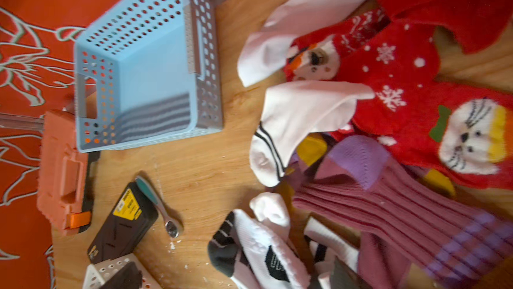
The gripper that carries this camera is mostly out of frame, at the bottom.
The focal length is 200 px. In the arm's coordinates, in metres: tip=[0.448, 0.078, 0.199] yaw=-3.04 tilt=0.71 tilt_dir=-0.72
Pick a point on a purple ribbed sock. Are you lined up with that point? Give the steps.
Purple ribbed sock: pixel (402, 208)
Going straight down, the gripper lands at: (307, 207)
Offset right in the image ≈ 0.088 m
Offset up in the image ≈ 0.013 m
Image right, in the arm's axes = (cos(yaw), sin(yaw)) = (cos(-3.04), sin(-3.04)) = (-0.995, -0.101)
Image up, in the arm's axes = (-sin(yaw), cos(yaw)) = (0.101, -0.995)
Move = offset right × image right + offset up × image up = 0.088 × (-0.995, -0.101) + 0.013 × (0.101, -0.995) = (-0.086, -0.022) m
Target = tip + move = (0.448, 0.078) + (-0.086, -0.022) = (0.362, 0.056) m
Distance to move = √((-0.086)² + (-0.022)²) = 0.089 m
Lined up (within 0.02 m)? 0.089 ≥ 0.02, so no
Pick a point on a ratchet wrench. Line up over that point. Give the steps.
Ratchet wrench: pixel (158, 204)
Going straight down, the gripper lands at: (307, 207)
Offset right in the image ≈ -0.275 m
Offset up in the image ≈ -0.023 m
Image right, in the arm's axes = (cos(yaw), sin(yaw)) = (cos(-3.04), sin(-3.04)) = (-0.995, -0.101)
Image up, in the arm's axes = (-sin(yaw), cos(yaw)) = (0.101, -0.995)
Move = offset right × image right + offset up × image up = -0.275 × (-0.995, -0.101) + (-0.023) × (0.101, -0.995) = (0.271, 0.051) m
Target = tip + move = (0.448, 0.078) + (0.271, 0.051) = (0.719, 0.129) m
Distance to move = √(0.271² + 0.051²) = 0.276 m
Lined up before the move (within 0.02 m)? 0.276 ≥ 0.02, so no
